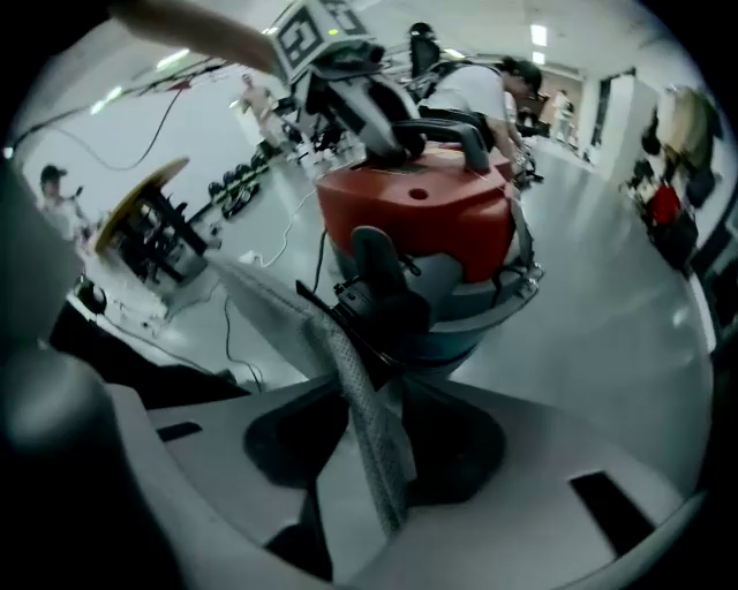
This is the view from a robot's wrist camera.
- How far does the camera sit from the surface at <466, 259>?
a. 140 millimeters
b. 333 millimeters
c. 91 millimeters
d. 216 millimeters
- a
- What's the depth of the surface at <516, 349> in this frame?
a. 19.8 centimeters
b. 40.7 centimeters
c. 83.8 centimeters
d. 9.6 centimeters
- b
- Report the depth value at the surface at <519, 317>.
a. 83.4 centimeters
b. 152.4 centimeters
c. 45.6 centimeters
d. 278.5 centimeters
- c
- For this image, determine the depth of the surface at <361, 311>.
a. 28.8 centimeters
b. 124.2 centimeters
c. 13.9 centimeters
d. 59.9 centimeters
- c
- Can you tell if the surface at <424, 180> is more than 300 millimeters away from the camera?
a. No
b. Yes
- a
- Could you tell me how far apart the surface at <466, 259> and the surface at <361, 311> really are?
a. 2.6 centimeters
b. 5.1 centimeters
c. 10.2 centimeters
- c
